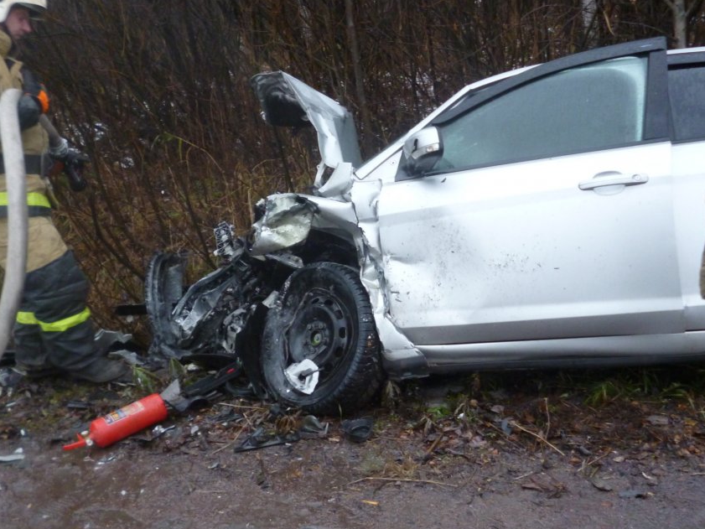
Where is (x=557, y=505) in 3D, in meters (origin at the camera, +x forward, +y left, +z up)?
(3.03, -0.79, -0.92)

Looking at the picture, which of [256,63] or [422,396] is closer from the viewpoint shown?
[422,396]

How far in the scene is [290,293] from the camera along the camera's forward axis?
4144 mm

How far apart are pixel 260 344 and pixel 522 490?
1615 mm

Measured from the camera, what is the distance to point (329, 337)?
3.89 meters

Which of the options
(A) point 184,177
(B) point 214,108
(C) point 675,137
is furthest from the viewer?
(B) point 214,108

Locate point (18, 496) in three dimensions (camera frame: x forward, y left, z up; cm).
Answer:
(349, 146, -102)

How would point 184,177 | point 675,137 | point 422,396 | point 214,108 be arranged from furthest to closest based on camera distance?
point 214,108 > point 184,177 > point 422,396 > point 675,137

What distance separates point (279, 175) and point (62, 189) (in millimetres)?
1801

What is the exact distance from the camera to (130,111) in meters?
7.17

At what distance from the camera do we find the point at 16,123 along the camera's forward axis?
3.68 meters

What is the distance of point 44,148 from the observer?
4.28 meters

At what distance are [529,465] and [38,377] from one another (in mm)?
2843

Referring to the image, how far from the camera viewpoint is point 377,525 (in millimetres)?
3009

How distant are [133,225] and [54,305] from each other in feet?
6.47

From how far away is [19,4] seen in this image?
4025 millimetres

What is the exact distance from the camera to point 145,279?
4.49m

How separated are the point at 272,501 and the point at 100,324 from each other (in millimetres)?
2422

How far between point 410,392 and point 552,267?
1.11 meters

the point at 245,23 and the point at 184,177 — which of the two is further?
the point at 245,23

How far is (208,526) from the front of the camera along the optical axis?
3.10 m

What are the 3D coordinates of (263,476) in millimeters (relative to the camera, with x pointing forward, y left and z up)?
(3425, 384, -915)

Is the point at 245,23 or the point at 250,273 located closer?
the point at 250,273
